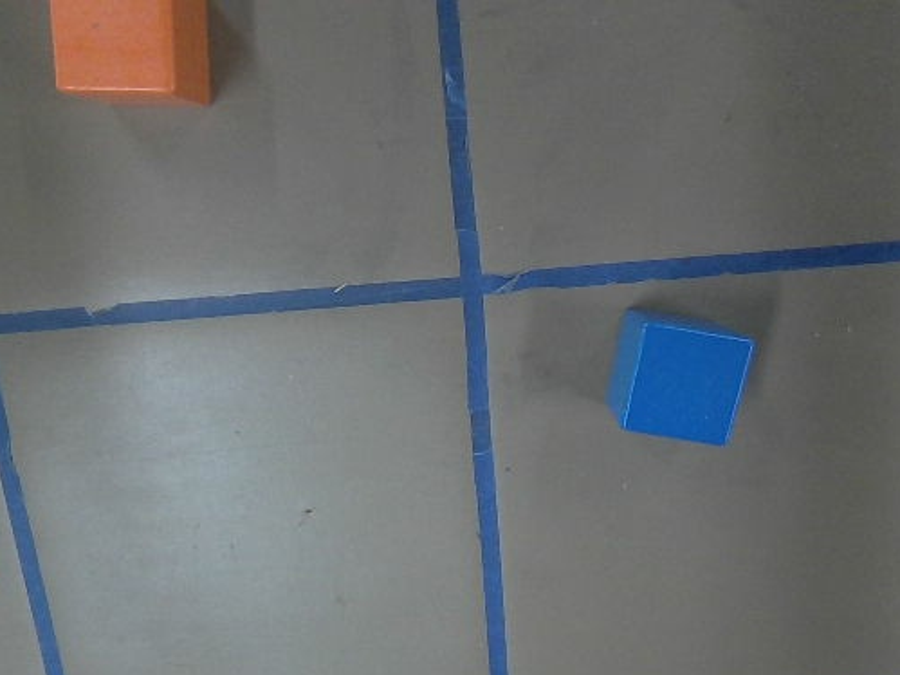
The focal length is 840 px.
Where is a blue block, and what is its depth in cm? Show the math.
Position in the image: (682, 369)
Edges: (615, 366), (739, 391)
Span in the image = sqrt((739 - 615)^2 + (391 - 366)^2) = 126 px
Real span: about 5.7 cm
Distance = focal length * real span / span in the image = 840 * 5.7 / 126 = 38.0 cm
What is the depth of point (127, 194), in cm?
39.7
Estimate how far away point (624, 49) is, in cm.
37.6
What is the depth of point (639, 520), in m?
0.43
